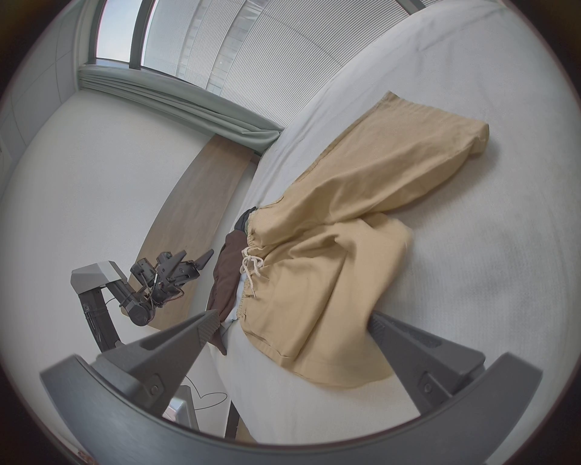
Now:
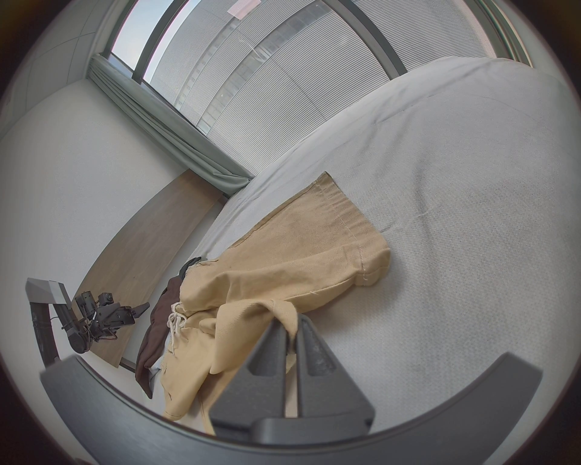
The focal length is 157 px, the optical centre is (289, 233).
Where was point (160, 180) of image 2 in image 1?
[189, 152]
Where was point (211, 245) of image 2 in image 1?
[262, 194]
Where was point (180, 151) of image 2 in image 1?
[203, 119]
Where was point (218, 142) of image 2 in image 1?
[239, 101]
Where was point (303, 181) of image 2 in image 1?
[361, 106]
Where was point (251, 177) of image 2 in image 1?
[281, 129]
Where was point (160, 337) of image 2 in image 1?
[231, 288]
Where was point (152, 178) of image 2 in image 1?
[181, 152]
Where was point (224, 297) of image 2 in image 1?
[320, 211]
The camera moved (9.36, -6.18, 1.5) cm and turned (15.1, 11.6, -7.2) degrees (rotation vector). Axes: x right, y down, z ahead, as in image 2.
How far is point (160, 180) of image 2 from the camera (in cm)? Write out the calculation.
In image 1: (189, 152)
Lens distortion: too large to triangulate
Depth ≈ 96.7 cm
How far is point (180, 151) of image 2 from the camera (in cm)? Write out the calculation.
In image 1: (203, 119)
Lens distortion: too large to triangulate
Depth ≈ 101.1 cm
